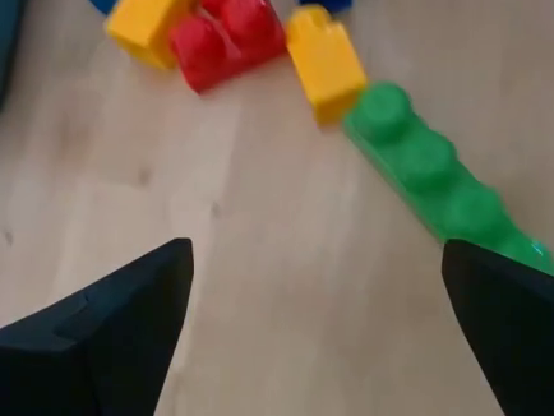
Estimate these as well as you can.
| tool-frame move to the yellow brick near <319, 45> (cm; positive means right and down and forward) | (1, -5, 13) |
| TCP vertical move in camera frame for the small red block near <220, 49> | up |
| sideways offset of the small red block near <220, 49> from fingertips (cm; use signs: + is right) | -4 |
| remaining stroke from fingertips to the small red block near <220, 49> (cm) | 15 |
